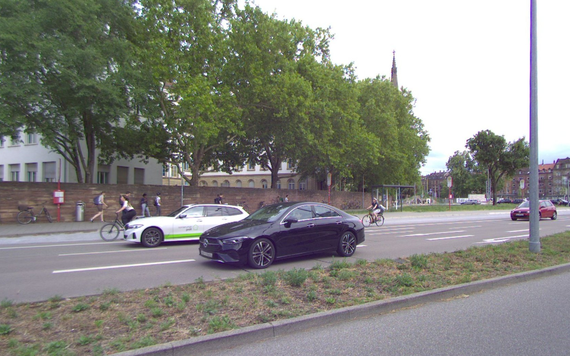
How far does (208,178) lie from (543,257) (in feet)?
223

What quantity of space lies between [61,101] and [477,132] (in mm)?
51181

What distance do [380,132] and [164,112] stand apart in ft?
74.7

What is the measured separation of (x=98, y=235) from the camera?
14590mm

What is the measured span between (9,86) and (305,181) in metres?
51.2

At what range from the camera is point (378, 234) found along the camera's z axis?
13672mm

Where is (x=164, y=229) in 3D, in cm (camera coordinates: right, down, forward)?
(-417, 173, 1155)

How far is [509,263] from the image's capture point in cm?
666

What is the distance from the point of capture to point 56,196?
63.7 feet

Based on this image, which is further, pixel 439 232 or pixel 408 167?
pixel 408 167

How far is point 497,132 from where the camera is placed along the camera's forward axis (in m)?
48.2

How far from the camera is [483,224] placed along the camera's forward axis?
1831 centimetres

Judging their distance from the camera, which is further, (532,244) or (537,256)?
(532,244)

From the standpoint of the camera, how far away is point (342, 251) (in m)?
9.13

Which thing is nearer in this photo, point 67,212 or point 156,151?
point 67,212

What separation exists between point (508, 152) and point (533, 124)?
1856 inches

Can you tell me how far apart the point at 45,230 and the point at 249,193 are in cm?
1652

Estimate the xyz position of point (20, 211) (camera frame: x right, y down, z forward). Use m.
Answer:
(-14.69, 1.79, 18.58)

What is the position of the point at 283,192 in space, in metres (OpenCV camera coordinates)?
(-0.20, 1.41, 33.04)

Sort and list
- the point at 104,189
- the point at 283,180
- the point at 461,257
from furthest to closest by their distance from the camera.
the point at 283,180 → the point at 104,189 → the point at 461,257

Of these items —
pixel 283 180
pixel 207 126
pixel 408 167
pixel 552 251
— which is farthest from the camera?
pixel 283 180

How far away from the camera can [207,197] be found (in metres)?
26.5

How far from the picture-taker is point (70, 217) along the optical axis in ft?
66.1
